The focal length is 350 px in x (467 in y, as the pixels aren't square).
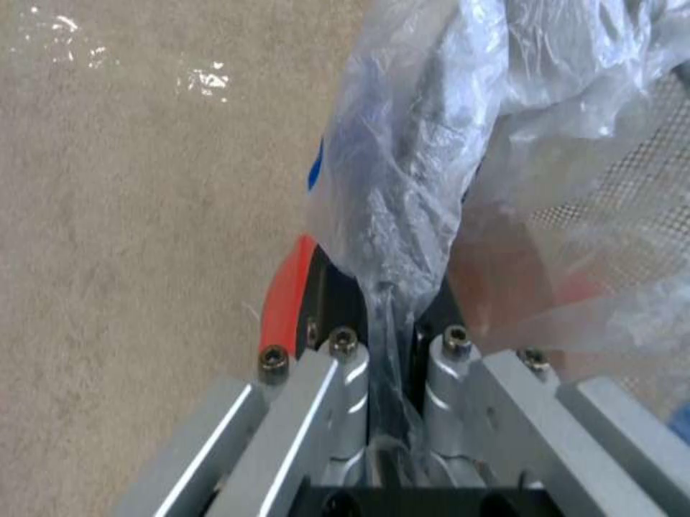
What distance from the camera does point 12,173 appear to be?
1.235ft

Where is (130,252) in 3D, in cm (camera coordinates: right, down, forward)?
(-24.8, -0.6, 40.2)

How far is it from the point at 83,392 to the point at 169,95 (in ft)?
0.90

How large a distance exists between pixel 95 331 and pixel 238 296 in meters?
0.15

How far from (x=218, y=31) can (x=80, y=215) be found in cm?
23.8

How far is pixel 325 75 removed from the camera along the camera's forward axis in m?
0.49

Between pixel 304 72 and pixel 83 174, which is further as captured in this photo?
pixel 304 72

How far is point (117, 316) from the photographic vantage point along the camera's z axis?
0.39 metres

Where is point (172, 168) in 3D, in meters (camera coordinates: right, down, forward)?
(-0.210, -0.082, 0.424)

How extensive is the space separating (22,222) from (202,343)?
0.21 m

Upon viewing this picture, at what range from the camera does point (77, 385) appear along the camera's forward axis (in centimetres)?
37.6

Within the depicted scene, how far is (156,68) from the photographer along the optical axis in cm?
42.8

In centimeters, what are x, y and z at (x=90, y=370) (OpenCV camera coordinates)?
(-27.9, 9.2, 38.1)

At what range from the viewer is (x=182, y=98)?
435mm

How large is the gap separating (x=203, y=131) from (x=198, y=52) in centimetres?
7.8

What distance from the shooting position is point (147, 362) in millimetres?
397

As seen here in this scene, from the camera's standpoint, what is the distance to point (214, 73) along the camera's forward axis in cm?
44.8

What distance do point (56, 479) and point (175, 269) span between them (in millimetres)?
198

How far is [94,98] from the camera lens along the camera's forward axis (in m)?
0.41

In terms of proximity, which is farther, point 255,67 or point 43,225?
point 255,67

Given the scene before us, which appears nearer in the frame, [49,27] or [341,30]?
[49,27]
